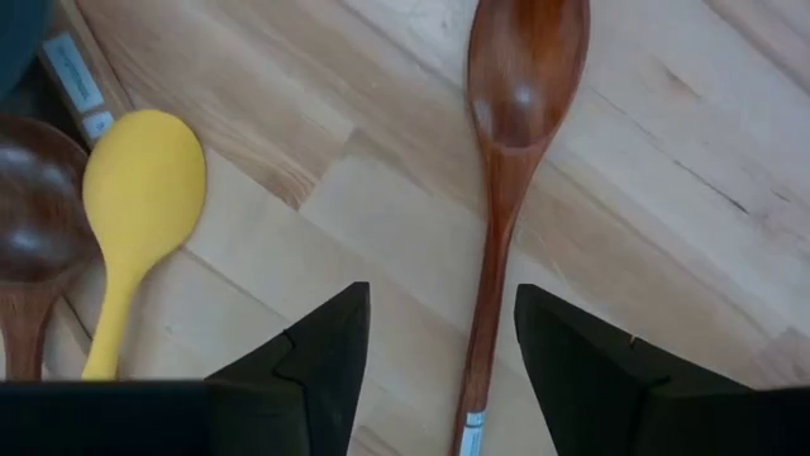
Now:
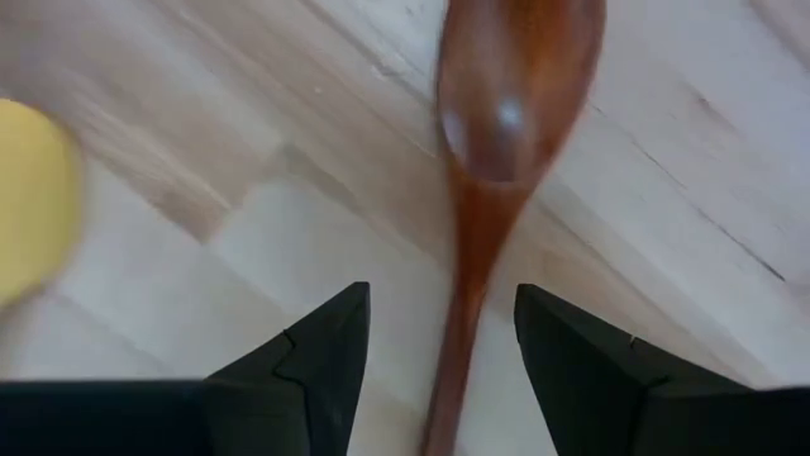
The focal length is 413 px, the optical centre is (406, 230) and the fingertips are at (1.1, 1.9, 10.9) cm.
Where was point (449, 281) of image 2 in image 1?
[483, 227]
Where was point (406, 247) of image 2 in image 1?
[449, 203]
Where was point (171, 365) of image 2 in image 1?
[273, 305]
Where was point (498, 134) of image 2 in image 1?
[514, 112]
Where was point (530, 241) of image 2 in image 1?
[544, 191]
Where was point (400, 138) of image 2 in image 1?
[440, 119]
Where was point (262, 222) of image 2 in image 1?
[340, 191]
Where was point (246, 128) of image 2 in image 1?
[325, 119]
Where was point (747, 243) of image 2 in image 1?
[718, 186]
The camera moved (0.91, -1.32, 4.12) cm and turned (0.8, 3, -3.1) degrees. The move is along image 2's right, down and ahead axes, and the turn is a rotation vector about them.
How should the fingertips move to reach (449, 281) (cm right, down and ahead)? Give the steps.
Same point in image 1: (483, 227)
Lens distortion: small
Without the rotation = (483, 227) rotated by (-0.8, -3, 3.1) degrees = (461, 236)
Parallax in y = 236 − 281 = -45 px
Pixels from centre = 236 − 230 = 6 px
Depth = (focal length × move down − pixels from centre × move ahead) / parallax = (413 × (-1.32) − 6 × 4.12) / (-45) = (-545.16 − 24.72) / (-45) = -569.88 / (-45) = 12.7 cm
Right of the camera = (x − centre x) × depth / focal length = (449 − 406) × 12.7 / 413 = 1.3 cm
Down from the camera = (y − centre y) × depth / focal length = (281 − 230) × 12.7 / 413 = 1.6 cm
From the fingertips = (right, down, depth) − fingertips = (1.3, 1.6, 12.7) − (1.1, 1.9, 10.9) = (0.2, -0.3, 1.8) cm
Between the fingers? no
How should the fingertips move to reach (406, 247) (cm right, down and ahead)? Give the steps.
Same point in image 1: (449, 203)
Lens distortion: small
Without the rotation = (449, 203) rotated by (-0.8, -3, 3.1) degrees = (428, 211)
Parallax in y = 211 − 247 = -36 px
Pixels from centre = 211 − 230 = -19 px
Depth = (focal length × move down − pixels from centre × move ahead) / parallax = (413 × (-1.32) − (-19) × 4.12) / (-36) = (-545.16 − (-78.28)) / (-36) = -466.88 / (-36) = 13.0 cm
Right of the camera = (x − centre x) × depth / focal length = (406 − 406) × 13.0 / 413 = 0.0 cm
Down from the camera = (y − centre y) × depth / focal length = (247 − 230) × 13.0 / 413 = 0.5 cm
From the fingertips = (right, down, depth) − fingertips = (0.0, 0.5, 13.0) − (1.1, 1.9, 10.9) = (-1.1, -1.4, 2.1) cm
Between the fingers? no
